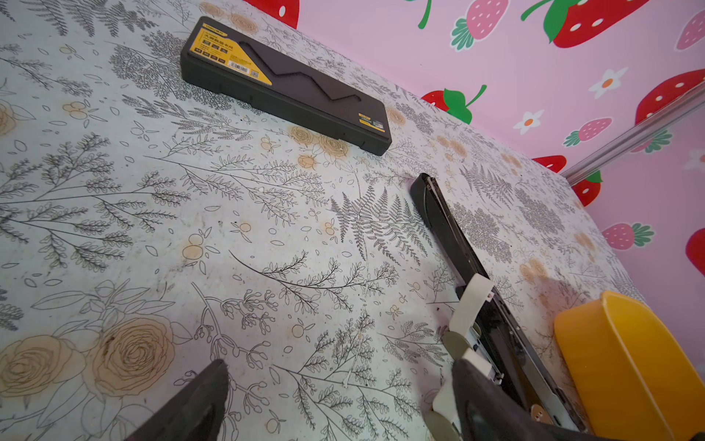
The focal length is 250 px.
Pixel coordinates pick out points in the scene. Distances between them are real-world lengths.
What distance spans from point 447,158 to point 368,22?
10.67 inches

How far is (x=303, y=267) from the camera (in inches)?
8.39

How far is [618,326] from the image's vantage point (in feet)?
1.164

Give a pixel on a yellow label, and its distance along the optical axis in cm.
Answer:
(229,54), 26.5 cm

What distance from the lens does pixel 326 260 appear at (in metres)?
0.227

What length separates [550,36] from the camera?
18.50 inches

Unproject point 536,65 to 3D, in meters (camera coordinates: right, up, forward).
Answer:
(0.402, 0.319, 0.509)

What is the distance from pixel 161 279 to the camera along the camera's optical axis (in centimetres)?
16.4

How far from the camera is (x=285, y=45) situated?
0.377 m

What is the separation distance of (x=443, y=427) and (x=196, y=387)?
182mm

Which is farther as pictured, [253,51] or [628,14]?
[628,14]

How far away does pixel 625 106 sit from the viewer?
0.584 metres

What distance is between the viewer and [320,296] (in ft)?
0.681

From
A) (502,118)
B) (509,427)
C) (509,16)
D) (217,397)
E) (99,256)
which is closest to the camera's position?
(509,427)

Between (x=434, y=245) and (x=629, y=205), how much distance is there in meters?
0.703

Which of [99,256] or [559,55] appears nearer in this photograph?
[99,256]

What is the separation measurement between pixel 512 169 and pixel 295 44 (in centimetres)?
50.6

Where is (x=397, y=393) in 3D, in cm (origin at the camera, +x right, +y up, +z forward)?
(4.4, -12.1, 19.7)
